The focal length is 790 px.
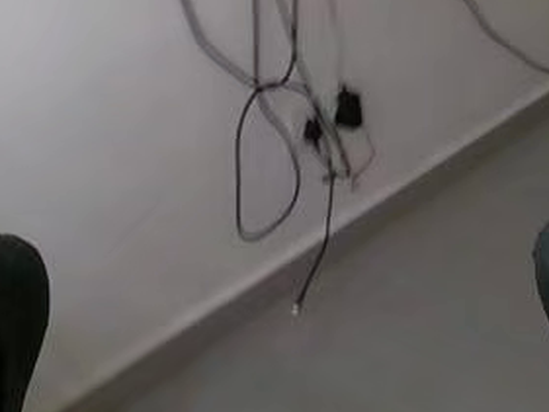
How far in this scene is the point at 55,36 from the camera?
91.8 cm

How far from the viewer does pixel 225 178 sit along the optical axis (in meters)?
1.156

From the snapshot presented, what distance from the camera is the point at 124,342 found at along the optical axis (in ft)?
3.754

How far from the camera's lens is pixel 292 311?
1249mm

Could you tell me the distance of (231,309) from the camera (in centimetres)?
123.1

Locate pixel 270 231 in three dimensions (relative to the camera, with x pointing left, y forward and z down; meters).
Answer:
(0.006, 1.248, 0.039)

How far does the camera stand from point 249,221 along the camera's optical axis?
1212 millimetres

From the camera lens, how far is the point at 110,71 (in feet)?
3.209

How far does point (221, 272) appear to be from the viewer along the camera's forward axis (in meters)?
1.213

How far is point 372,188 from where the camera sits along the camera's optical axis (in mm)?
1357

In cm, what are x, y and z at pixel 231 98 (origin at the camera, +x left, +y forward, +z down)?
(6.0, 111.1, -15.2)
